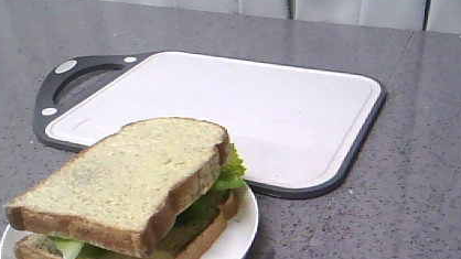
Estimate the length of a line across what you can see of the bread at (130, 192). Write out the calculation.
Actual size ~ 13.8 cm
Edge pixels: (67, 236), (223, 128)
Apparent size = sqrt((223 - 67)**2 + (236 - 128)**2) = 190 px
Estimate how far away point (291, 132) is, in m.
0.523
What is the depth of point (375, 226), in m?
0.413
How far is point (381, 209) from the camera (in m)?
0.429
